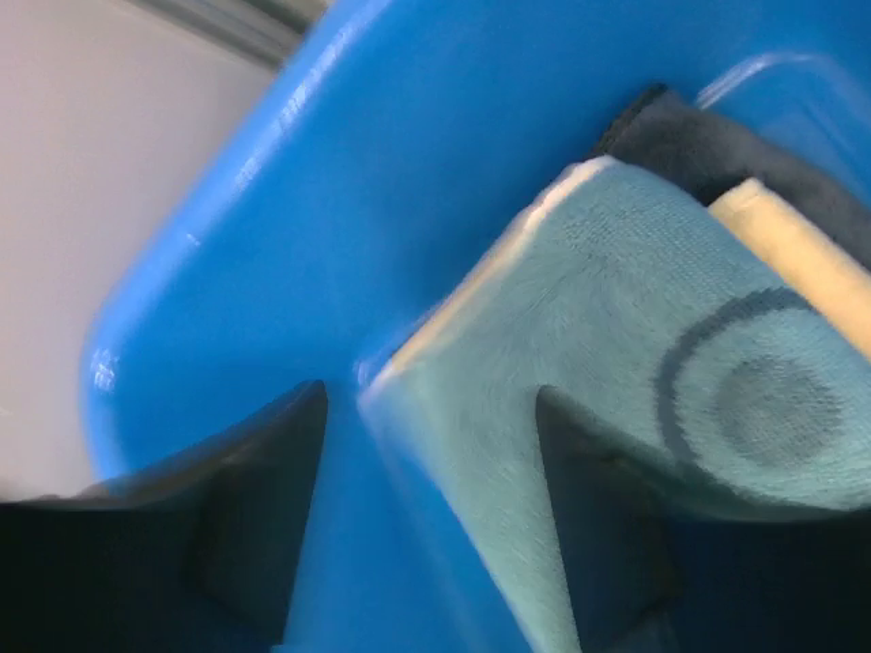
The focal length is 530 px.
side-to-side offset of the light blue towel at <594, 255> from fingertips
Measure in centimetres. 4.4 centimetres right to line up with the light blue towel at <594, 255>.
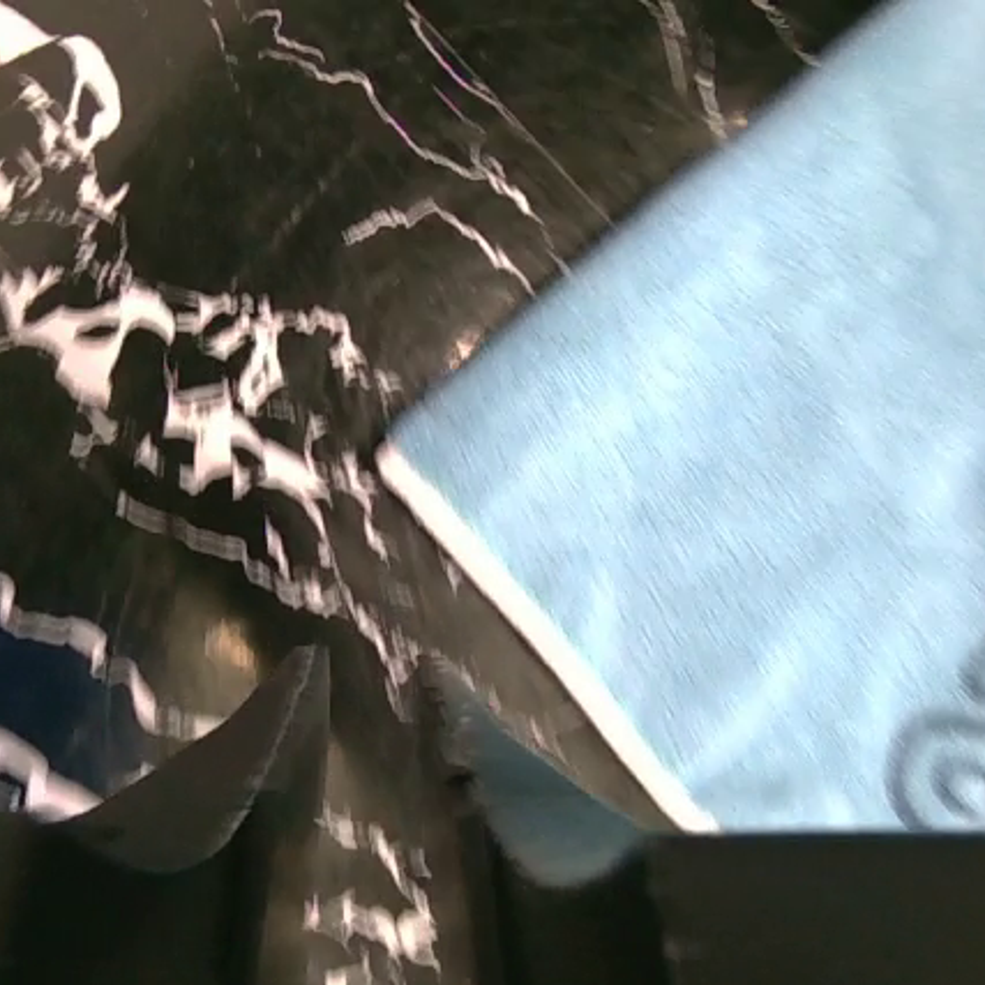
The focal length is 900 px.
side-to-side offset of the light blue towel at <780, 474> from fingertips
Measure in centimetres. 9.8 centimetres right to line up with the light blue towel at <780, 474>.
